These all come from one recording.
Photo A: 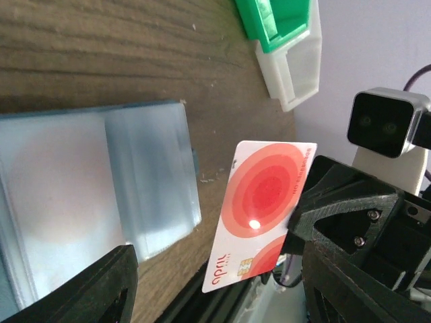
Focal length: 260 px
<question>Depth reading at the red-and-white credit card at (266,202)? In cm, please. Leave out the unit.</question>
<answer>13.4</answer>
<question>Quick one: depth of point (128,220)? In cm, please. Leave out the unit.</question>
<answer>15.9</answer>
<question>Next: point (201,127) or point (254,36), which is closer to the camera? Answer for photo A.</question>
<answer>point (201,127)</answer>
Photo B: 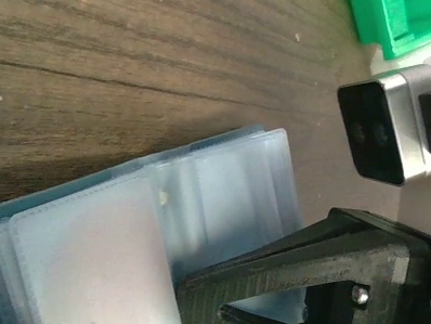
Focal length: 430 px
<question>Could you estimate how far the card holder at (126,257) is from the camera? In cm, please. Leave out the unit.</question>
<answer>12.9</answer>
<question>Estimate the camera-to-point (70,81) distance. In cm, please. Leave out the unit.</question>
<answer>13.7</answer>
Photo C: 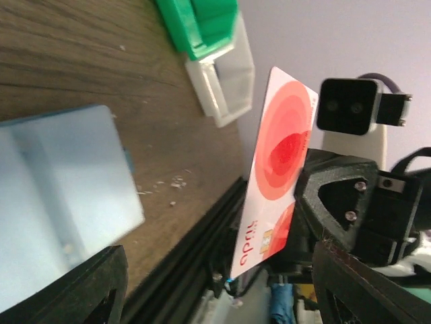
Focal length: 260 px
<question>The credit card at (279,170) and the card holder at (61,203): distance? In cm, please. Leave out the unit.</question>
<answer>13.5</answer>
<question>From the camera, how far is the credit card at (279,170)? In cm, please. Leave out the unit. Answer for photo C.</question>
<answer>12.1</answer>
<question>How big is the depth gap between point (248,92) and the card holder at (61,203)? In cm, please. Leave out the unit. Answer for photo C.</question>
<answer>32.3</answer>
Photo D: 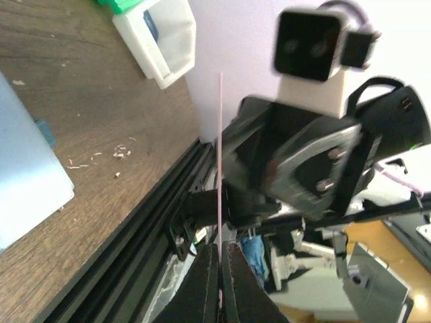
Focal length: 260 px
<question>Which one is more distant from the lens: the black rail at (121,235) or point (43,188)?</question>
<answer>black rail at (121,235)</answer>
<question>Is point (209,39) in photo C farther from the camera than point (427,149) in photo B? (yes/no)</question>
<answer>yes</answer>
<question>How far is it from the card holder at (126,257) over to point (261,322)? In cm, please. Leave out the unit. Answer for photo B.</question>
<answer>6.0</answer>
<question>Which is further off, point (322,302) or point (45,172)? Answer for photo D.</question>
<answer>point (322,302)</answer>
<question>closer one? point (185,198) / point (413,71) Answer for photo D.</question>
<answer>point (185,198)</answer>
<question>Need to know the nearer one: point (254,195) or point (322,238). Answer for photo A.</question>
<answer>point (254,195)</answer>
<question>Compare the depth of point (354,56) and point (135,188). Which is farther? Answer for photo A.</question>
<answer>point (354,56)</answer>
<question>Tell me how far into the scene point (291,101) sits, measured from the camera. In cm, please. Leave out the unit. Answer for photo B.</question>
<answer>25.8</answer>
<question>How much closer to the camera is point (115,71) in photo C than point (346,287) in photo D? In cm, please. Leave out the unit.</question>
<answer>63.7</answer>
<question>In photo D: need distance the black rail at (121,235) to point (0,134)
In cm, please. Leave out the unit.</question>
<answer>16.6</answer>
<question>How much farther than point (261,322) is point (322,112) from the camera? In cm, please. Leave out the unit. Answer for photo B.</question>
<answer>14.0</answer>
